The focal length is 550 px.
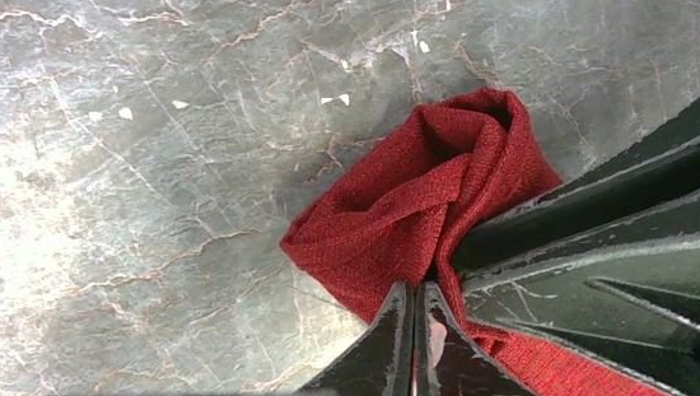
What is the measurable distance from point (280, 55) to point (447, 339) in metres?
0.10

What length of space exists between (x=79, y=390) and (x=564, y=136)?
0.18 m

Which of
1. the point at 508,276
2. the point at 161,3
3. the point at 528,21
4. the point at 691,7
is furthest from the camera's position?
the point at 691,7

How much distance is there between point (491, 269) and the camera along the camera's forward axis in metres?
0.14

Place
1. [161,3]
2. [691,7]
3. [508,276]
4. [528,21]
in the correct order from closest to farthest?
[508,276] → [161,3] → [528,21] → [691,7]

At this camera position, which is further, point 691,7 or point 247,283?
point 691,7

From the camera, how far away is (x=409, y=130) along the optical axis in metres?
0.17

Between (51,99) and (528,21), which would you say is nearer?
(51,99)

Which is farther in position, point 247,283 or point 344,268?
point 247,283

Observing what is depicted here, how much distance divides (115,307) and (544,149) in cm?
15.1

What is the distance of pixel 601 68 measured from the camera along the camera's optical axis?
0.20 meters

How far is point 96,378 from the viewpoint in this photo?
6.48 inches

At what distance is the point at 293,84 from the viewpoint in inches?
6.60

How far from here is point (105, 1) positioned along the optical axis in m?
0.15

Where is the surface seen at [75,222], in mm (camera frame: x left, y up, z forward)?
(72, -7, 156)

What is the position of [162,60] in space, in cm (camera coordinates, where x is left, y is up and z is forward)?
(4.9, 3.6, 15.6)

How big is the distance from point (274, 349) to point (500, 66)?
0.12 m

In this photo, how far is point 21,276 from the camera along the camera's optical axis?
6.08 inches

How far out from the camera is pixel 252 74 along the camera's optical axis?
164 millimetres

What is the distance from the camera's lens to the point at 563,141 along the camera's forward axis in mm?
202

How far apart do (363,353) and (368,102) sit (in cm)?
9.9

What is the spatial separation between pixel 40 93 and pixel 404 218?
9.6 cm

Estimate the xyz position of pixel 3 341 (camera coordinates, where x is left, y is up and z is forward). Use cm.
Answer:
(9.1, -3.8, 15.6)
